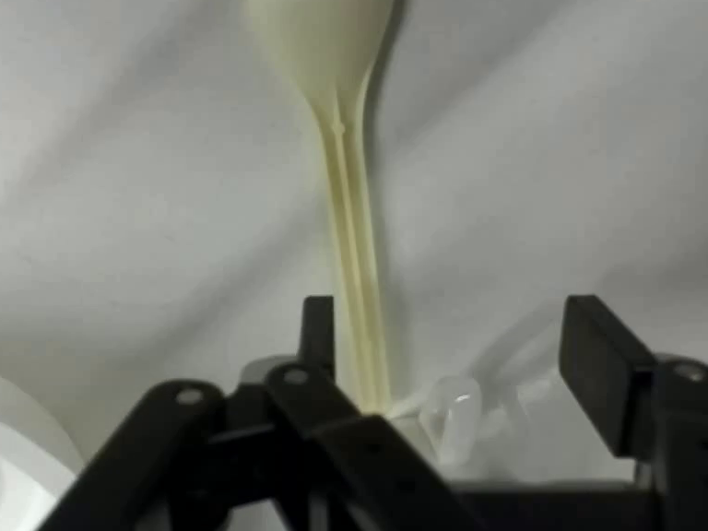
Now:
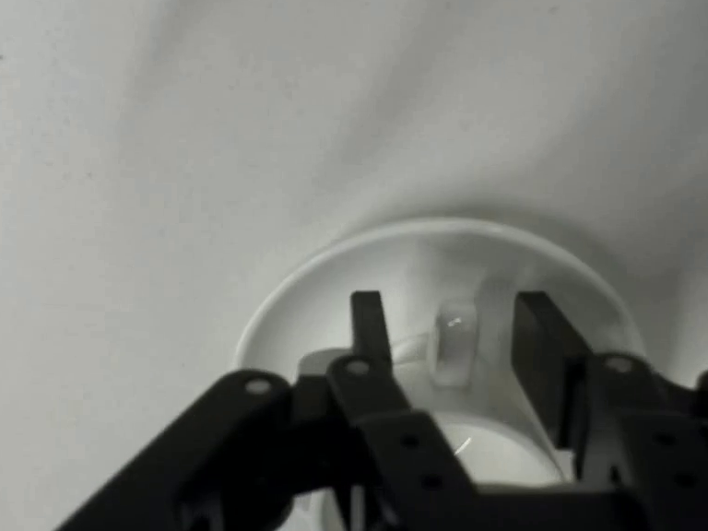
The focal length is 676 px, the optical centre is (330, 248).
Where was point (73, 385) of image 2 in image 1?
out of view
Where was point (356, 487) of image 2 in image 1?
on the gripper
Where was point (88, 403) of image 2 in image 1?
out of view
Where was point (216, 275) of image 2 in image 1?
out of view
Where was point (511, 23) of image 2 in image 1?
out of view
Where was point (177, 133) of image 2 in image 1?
out of view
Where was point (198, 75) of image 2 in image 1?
out of view
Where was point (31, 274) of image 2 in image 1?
out of view
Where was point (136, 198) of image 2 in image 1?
out of view
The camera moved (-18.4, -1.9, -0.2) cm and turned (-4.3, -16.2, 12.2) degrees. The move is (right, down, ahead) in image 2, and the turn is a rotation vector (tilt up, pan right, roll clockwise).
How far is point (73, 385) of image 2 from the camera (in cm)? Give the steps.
Same point in image 1: out of view, so can't triangulate
Depth ~ 22.6 cm
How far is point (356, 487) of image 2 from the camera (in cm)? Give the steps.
Same point in image 1: it moves with the camera, so can't triangulate
Depth ~ 10.5 cm
